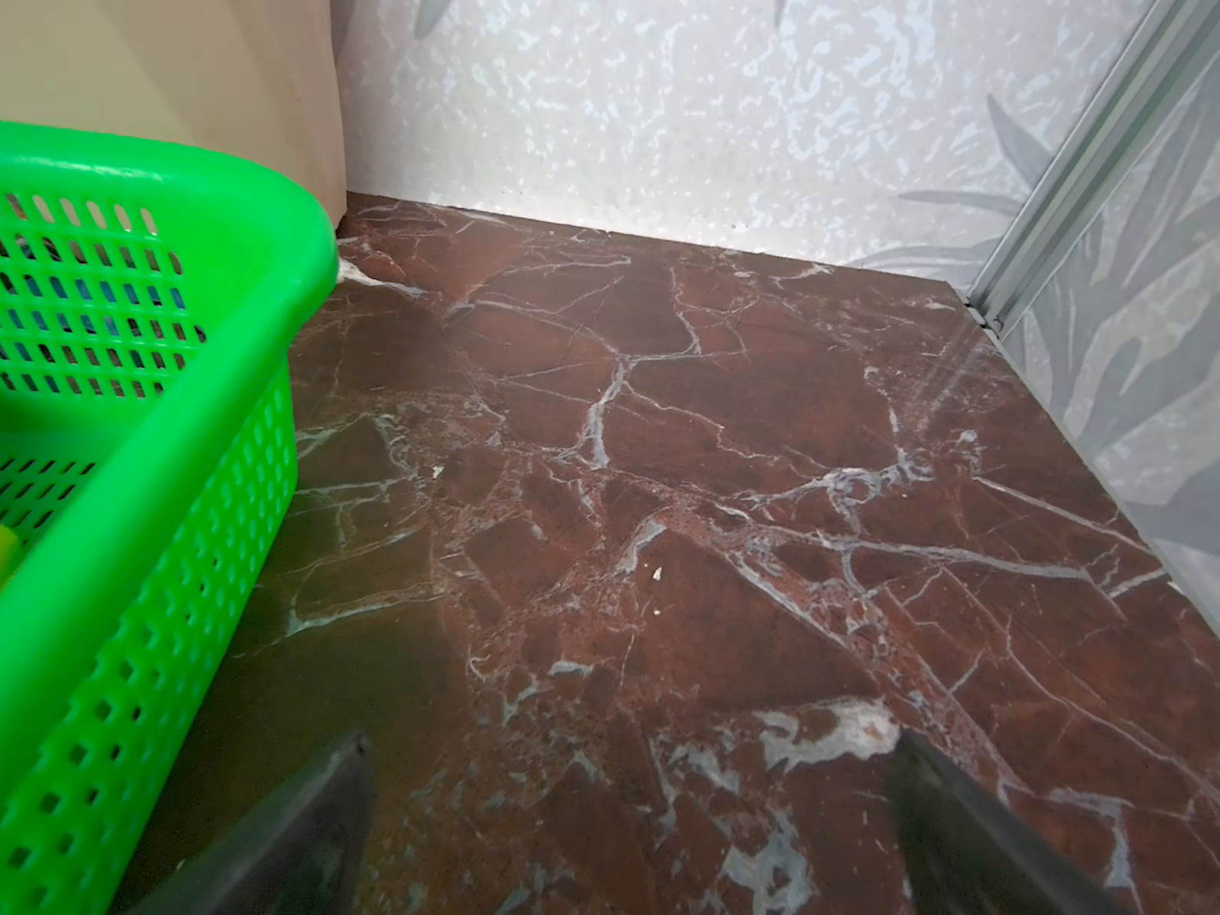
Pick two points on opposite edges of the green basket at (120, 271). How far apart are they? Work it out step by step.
Physical span ≈ 19.6 cm
Edge pixels: (122, 138), (122, 871)
Span in pixels = 871 - 138 = 733 px
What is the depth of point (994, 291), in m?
0.428
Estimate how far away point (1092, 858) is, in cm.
15.4
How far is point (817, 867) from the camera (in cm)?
14.5
